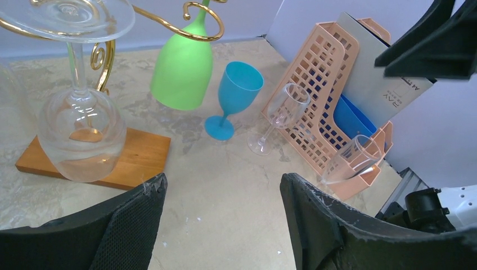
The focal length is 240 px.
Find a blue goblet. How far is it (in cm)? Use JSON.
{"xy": [235, 86], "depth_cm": 44.4}
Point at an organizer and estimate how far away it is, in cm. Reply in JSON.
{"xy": [318, 70], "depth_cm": 51.7}
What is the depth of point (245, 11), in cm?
84.0
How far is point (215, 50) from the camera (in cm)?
78.5
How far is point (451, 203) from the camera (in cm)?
45.7
